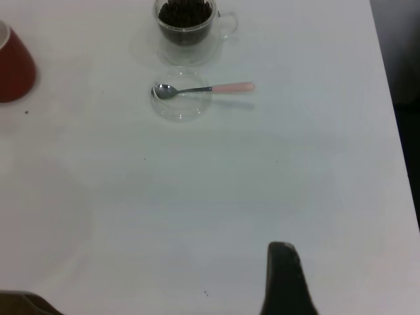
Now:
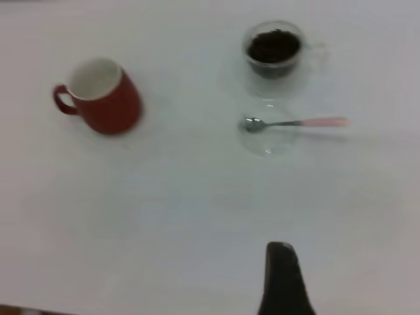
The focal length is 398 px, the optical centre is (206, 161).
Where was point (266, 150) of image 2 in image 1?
[178, 116]
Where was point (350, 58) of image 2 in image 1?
[258, 28]
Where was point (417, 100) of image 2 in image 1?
[319, 70]
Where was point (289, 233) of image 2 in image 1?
[199, 196]
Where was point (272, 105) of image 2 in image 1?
[184, 73]
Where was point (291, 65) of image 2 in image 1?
[204, 31]
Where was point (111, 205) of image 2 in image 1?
[10, 174]
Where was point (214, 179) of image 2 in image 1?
[125, 145]
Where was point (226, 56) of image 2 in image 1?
[138, 21]
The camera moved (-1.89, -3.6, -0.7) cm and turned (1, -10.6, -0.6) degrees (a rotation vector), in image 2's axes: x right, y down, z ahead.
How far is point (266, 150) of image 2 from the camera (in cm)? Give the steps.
Same point in image 1: (178, 116)
Lens distortion: small
With the camera's turn undone = (178, 116) rotated by (-1, 10.6, 0.6) degrees = (252, 123)
Parallax in y = 123 - 150 = -27 px
Pixels from centre = 123 - 161 = -38 px
Depth = (focal length · move down - pixels from centre · move ahead) / parallax = (398 · (-3.6) - (-38) · (-0.7)) / (-27) = (-1432.8 - 26.6) / (-27) = -1459.4 / (-27) = 54.1 cm
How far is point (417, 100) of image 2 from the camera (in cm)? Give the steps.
Same point in image 1: (319, 70)
Lens distortion: small
With the camera's turn undone = (319, 70) rotated by (-1, 10.6, 0.6) degrees = (404, 72)
Parallax in y = 72 - 100 = -28 px
Pixels from centre = 72 - 161 = -89 px
Depth = (focal length · move down - pixels from centre · move ahead) / parallax = (398 · (-3.6) - (-89) · (-0.7)) / (-28) = (-1432.8 - 62.3) / (-28) = -1495.1 / (-28) = 53.4 cm
